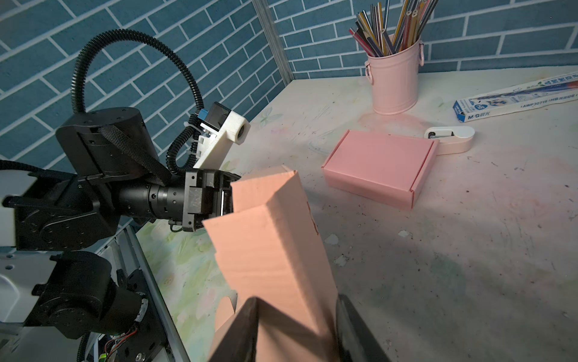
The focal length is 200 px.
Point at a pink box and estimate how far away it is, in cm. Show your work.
Pixel: (378, 166)
Edges: (335, 148), (426, 176)
Apparent size = √((426 − 335)² + (176 − 148)²) = 95 px
Actual size ≈ 15.2 cm
Depth = focal length × actual size / apparent size = 200 × 15.2 / 95 = 32.0 cm
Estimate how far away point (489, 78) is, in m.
0.41
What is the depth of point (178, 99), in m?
0.60
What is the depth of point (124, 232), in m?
0.57
